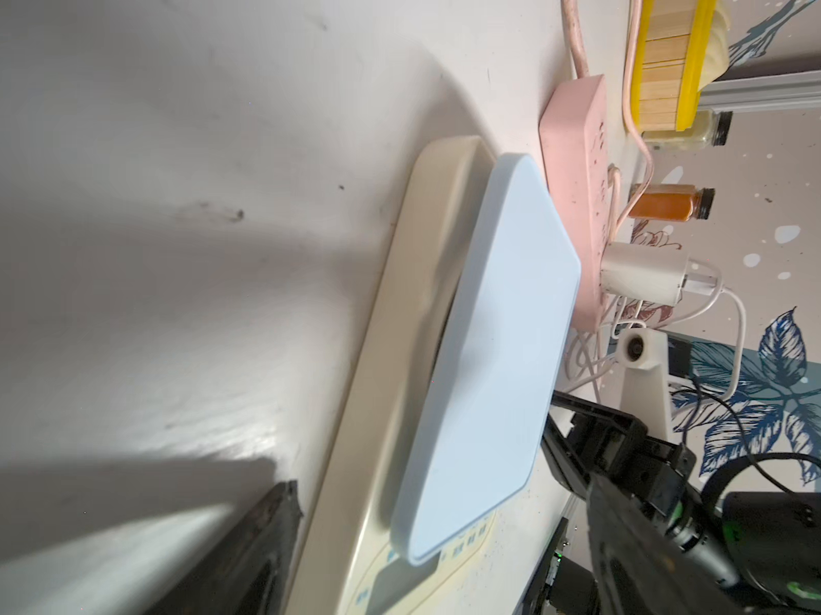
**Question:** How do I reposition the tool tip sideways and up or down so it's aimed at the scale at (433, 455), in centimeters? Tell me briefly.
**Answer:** Move the gripper 0.1 cm left and 0.8 cm up.

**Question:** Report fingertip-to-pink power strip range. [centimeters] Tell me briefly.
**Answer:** The gap is 17.8 cm.

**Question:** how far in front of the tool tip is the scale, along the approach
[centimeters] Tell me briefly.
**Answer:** Roughly 0.6 cm ahead of the tips.

